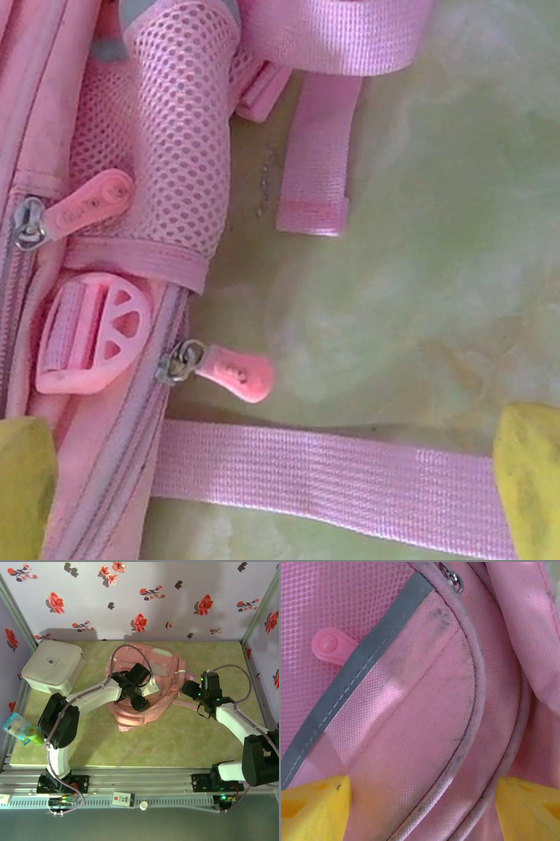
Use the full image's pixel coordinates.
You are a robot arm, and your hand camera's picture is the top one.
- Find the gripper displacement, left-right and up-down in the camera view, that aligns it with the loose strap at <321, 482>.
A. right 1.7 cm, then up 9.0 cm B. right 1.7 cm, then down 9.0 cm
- B. right 1.7 cm, then down 9.0 cm
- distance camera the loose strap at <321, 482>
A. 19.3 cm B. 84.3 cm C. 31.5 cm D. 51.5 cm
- A. 19.3 cm
